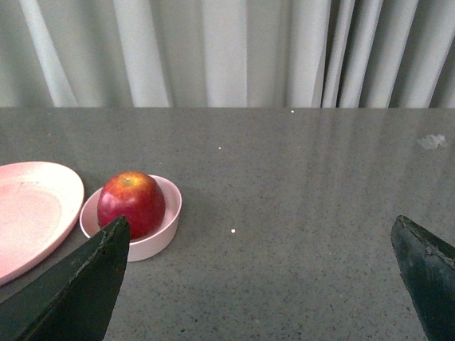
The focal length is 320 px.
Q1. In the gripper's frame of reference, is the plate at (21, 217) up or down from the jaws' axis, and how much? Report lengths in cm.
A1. The up/down move of the end effector in its own frame that lines it up with the plate at (21, 217) is 21.9 cm down.

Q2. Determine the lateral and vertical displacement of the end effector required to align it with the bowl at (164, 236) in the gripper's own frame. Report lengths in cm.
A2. To line the gripper up with the bowl at (164, 236) in its own frame, it should move 9.1 cm to the left and 20.0 cm down.

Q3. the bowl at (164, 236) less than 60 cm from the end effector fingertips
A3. Yes.

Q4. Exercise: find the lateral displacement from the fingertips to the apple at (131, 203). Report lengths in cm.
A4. Compared with the fingertips, the apple at (131, 203) sits off to the side by 12.3 cm to the left.

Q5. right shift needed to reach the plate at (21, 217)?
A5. No.

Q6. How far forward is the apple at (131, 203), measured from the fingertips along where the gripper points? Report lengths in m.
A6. The approach depth from the fingertips to the apple at (131, 203) is about 0.201 m.

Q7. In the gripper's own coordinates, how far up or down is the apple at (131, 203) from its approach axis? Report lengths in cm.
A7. The up/down offset of the apple at (131, 203) from the tool axis, in the tool frame, is 15.5 cm down.

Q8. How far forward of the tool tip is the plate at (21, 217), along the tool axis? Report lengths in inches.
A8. The plate at (21, 217) lies ahead of the gripper tips, along the gripper axis, by 9.8 in.

